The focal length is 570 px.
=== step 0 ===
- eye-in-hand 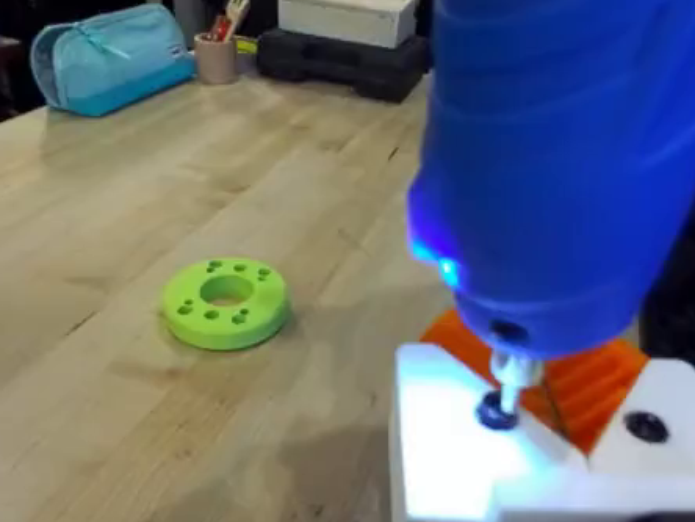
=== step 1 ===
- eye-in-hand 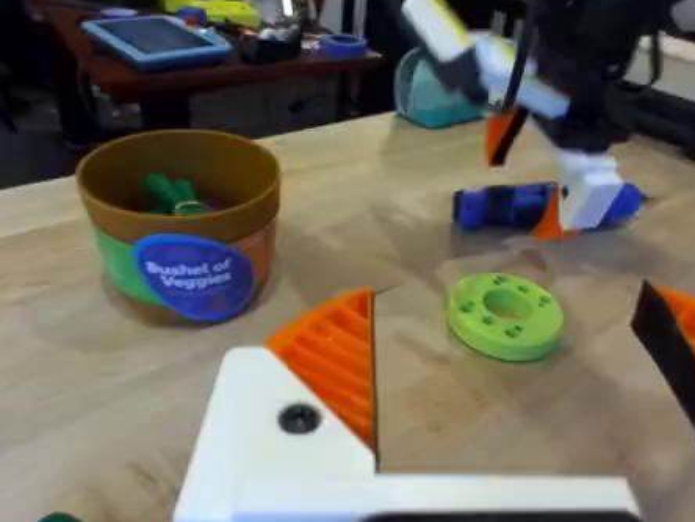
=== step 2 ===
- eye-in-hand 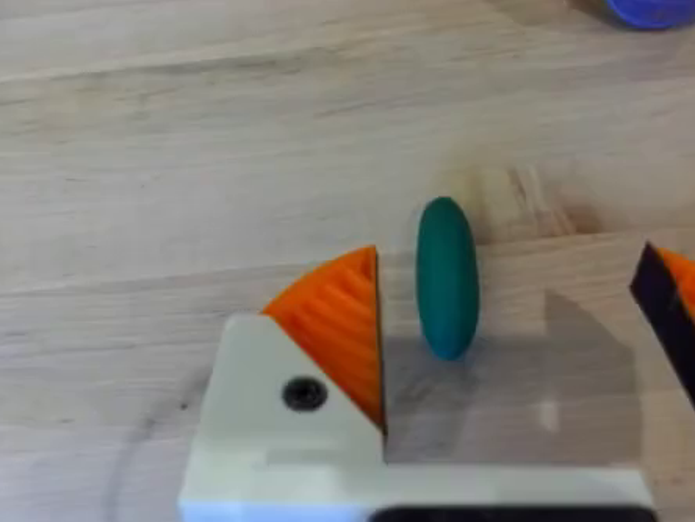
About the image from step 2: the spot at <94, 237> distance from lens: 277 mm
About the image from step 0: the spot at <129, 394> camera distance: 357 mm
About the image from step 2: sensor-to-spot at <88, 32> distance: 292 mm
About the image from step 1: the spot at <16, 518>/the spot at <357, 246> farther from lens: The spot at <357, 246>
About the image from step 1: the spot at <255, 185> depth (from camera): 458 mm
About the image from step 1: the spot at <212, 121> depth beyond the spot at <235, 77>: 1276 mm
